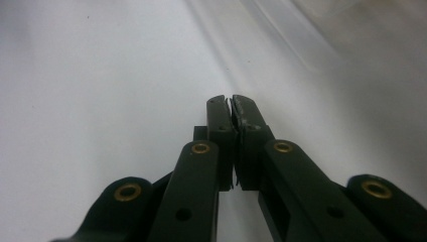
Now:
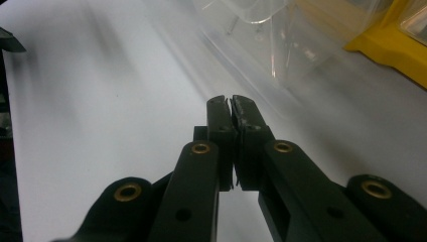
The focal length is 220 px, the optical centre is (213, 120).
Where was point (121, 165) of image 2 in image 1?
[79, 107]
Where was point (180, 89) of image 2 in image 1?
[175, 19]
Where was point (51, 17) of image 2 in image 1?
out of view
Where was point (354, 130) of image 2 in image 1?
[411, 98]
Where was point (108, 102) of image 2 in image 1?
[76, 25]
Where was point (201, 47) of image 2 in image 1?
out of view
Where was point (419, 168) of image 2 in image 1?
out of view
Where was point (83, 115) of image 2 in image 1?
[40, 38]
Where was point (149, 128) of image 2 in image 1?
[125, 63]
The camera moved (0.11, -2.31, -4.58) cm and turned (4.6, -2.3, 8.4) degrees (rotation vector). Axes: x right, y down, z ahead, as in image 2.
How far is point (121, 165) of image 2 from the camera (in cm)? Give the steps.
Same point in image 1: (79, 107)
Lens distortion: small
Without the rotation = (79, 107) rotated by (-4.6, 2.3, -8.4) degrees = (91, 143)
Parallax in x = 91 − 121 = -30 px
Pixels from centre = 91 − 213 = -122 px
Depth = (focal length × move right − pixels from centre × move ahead) / parallax = (220 × 0.11 − (-122) × (-4.58)) / (-30) = (24.2 − 558.76) / (-30) = -534.56 / (-30) = 17.8 cm
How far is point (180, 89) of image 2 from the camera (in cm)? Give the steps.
Same point in image 1: (175, 19)
Lens distortion: small
Without the rotation = (175, 19) rotated by (-4.6, 2.3, -8.4) degrees = (173, 46)
Parallax in y = 46 − 89 = -43 px
Pixels from centre = 46 − 120 = -74 px
Depth = (focal length × move down − pixels from centre × move ahead) / parallax = (220 × (-2.31) − (-74) × (-4.58)) / (-43) = (-508.2 − 338.92) / (-43) = -847.12 / (-43) = 19.7 cm
